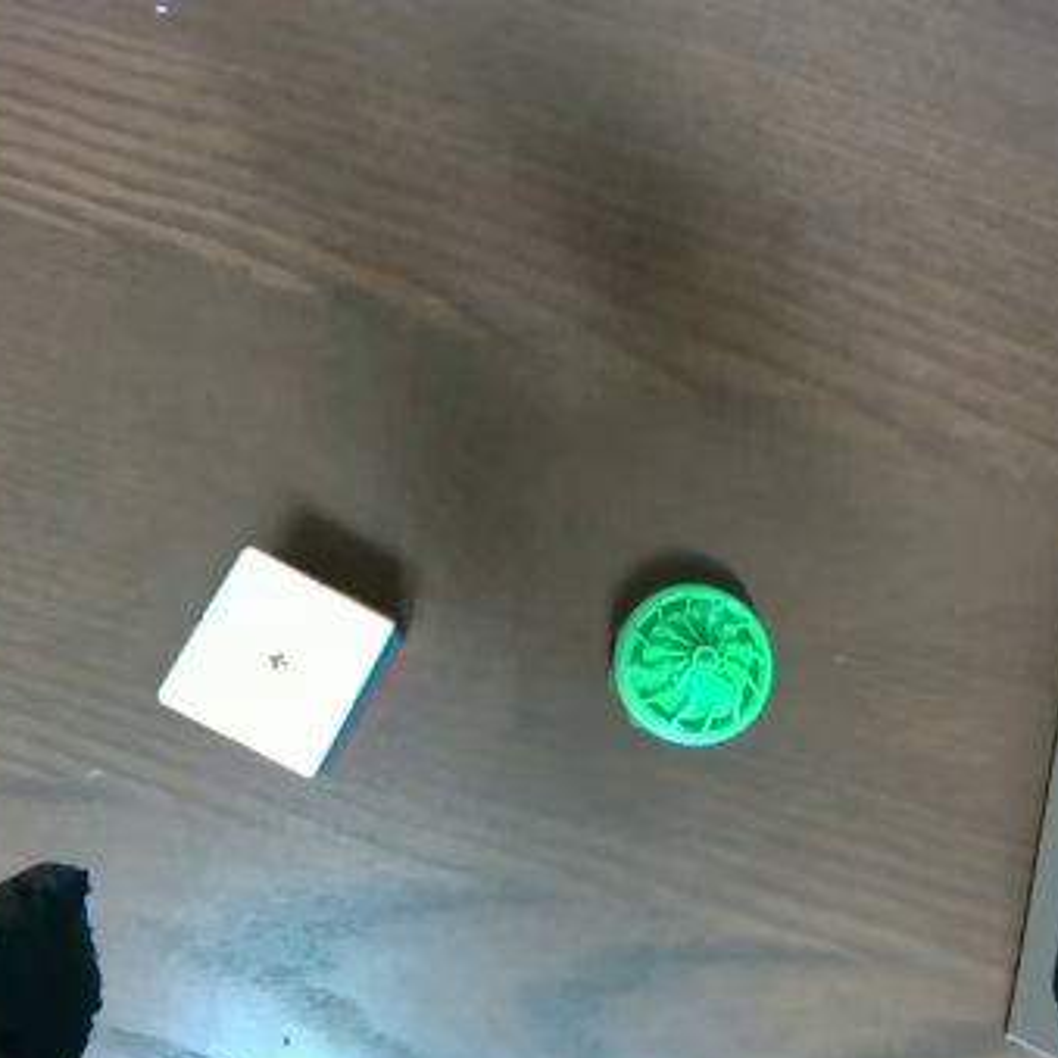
Which side of the frame should the arm head for if it wants to avoid the green round toy: right or left? Left.
Is a leftward sweep from the image centre the one that risks meeting the green round toy? No.
